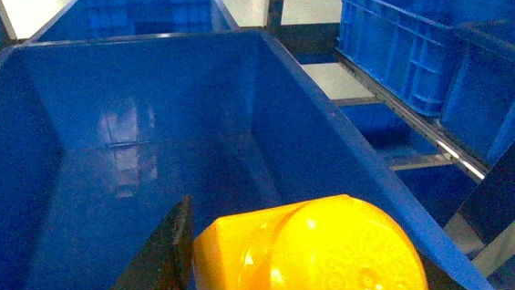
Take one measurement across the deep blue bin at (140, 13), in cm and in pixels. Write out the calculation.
True span ≈ 33.1 cm
Opposite edges: (51, 19), (227, 9)
Span in the image = √((227 - 51)² + (19 - 9)²) = 176 px
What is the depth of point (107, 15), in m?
0.91
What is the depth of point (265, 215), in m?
0.09
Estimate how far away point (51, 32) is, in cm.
64.0
